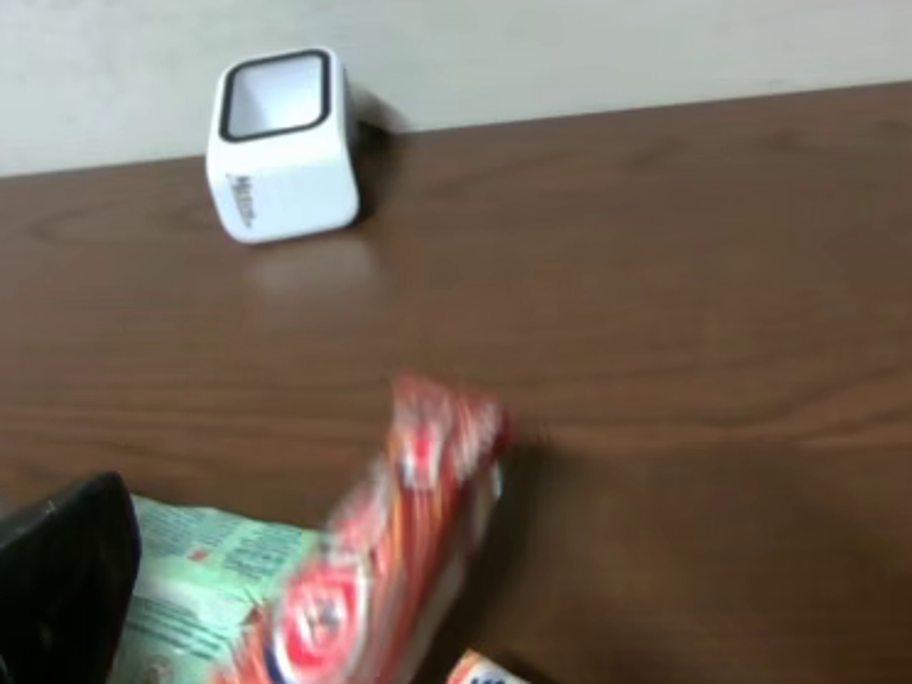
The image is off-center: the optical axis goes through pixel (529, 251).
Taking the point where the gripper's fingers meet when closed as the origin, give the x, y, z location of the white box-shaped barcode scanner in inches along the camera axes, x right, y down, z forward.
(-5.9, -3.6, 14.9)
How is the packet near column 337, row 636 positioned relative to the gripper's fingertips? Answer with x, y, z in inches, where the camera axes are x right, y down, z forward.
(-2.2, 3.0, 5.2)
